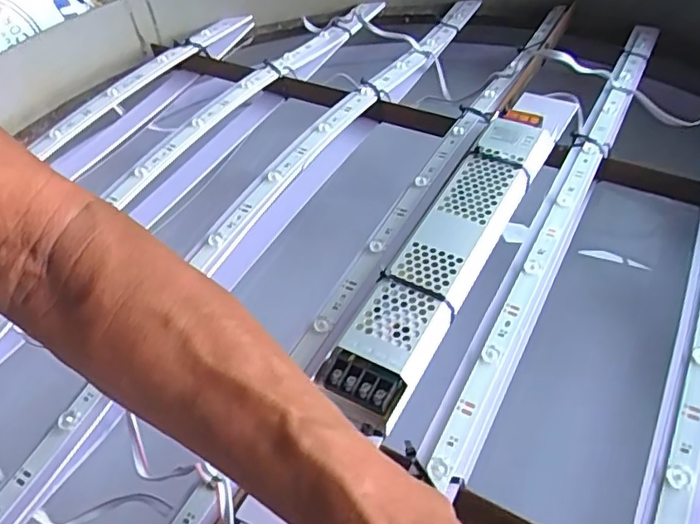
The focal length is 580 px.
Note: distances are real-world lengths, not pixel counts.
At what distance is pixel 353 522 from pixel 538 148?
35.3 cm

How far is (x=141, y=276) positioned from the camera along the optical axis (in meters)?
0.263

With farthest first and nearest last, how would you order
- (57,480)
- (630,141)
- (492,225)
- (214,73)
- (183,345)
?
(214,73)
(630,141)
(492,225)
(57,480)
(183,345)

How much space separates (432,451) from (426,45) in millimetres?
504

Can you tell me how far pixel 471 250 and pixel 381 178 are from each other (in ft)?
0.866

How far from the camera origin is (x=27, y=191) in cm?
25.0

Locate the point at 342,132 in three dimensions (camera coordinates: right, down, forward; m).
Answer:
(-0.007, -0.120, 0.537)

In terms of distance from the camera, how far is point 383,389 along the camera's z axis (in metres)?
0.331

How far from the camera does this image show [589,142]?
49.8 cm

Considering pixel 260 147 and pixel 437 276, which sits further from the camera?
pixel 260 147

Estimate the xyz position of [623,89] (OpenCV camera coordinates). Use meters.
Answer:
(0.272, -0.172, 0.579)

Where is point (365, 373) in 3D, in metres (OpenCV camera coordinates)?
(0.009, 0.064, 0.335)

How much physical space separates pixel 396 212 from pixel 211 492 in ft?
0.768

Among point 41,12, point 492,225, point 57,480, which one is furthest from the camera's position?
point 41,12

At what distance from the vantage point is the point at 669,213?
0.646 m

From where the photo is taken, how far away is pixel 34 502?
33.9cm

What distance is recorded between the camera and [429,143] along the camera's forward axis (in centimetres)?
58.1

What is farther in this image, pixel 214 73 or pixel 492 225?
pixel 214 73

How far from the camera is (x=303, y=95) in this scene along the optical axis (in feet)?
2.007

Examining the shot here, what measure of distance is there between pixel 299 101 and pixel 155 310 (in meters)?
0.416

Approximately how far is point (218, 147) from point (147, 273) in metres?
0.455

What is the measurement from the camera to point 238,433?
0.236 meters

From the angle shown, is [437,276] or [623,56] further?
[623,56]
